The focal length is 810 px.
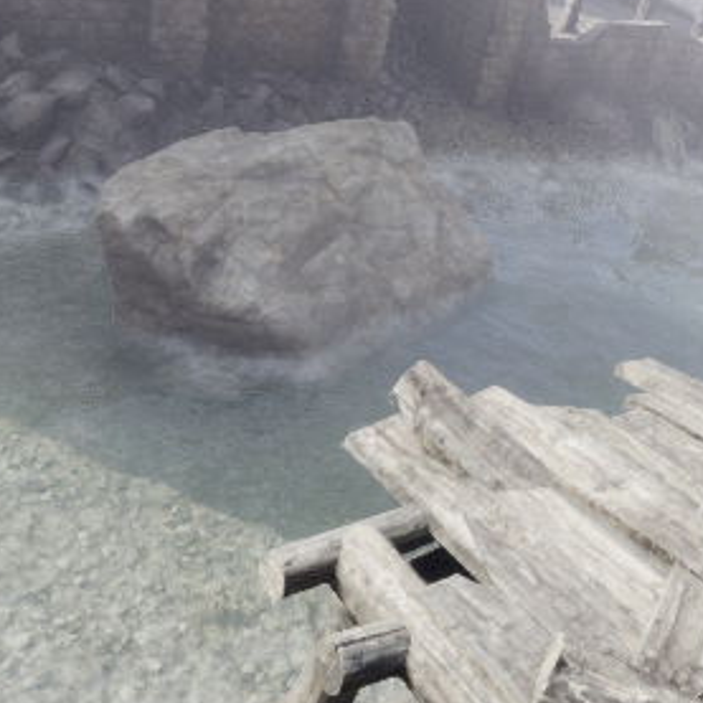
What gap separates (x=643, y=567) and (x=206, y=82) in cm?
1927

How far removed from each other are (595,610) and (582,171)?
22396mm

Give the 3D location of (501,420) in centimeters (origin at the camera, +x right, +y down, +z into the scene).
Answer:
(123, 54, 643)

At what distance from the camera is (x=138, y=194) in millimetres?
13545

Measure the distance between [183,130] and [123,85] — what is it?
5.50ft

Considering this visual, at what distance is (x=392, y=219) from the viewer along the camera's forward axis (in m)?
16.4

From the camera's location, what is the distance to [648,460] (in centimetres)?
602

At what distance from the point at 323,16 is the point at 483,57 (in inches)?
221

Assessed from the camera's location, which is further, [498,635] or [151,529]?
[151,529]

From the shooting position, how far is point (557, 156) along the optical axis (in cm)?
2517

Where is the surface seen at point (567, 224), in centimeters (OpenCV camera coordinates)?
(626, -366, 2253)

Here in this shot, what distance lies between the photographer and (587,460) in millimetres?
5883

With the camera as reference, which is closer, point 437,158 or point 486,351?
point 486,351

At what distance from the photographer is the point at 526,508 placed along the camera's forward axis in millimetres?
5481

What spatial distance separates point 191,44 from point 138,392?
417 inches

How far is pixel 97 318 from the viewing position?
1533 centimetres

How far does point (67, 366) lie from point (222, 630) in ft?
18.7

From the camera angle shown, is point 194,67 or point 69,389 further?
point 194,67

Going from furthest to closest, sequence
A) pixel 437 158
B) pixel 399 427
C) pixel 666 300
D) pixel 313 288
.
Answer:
1. pixel 437 158
2. pixel 666 300
3. pixel 313 288
4. pixel 399 427

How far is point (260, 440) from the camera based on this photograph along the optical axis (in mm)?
13670

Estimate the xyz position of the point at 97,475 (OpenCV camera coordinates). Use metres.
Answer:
(-3.60, 1.77, 12.48)

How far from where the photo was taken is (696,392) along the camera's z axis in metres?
7.19

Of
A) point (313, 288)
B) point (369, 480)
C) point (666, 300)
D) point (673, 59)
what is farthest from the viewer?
point (673, 59)
